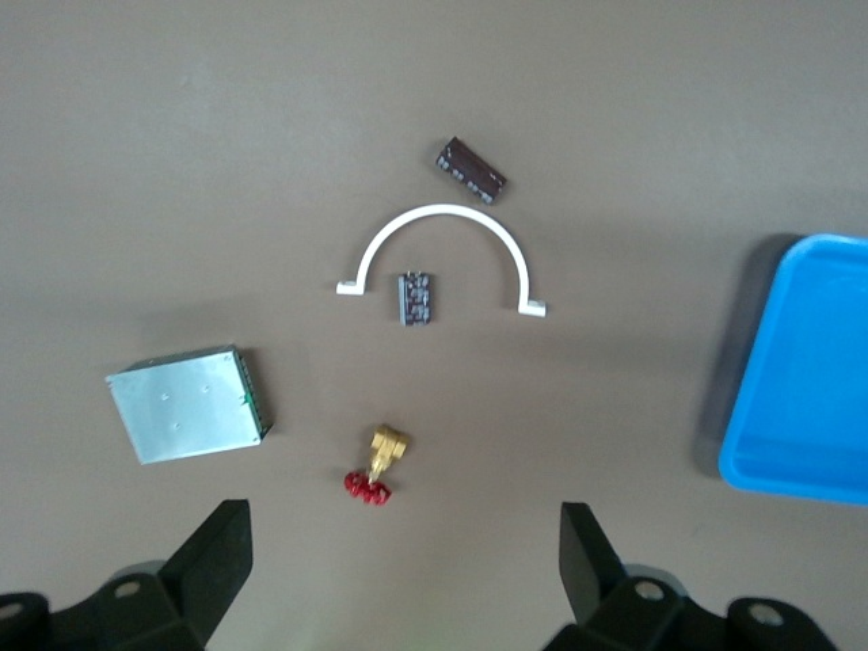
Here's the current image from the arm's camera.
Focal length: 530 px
**Can I get the width of the grey box at (187, 403)?**
134 mm.

**How far away does the grey box at (187, 403) sit from the point where this was shot?**
513 mm.

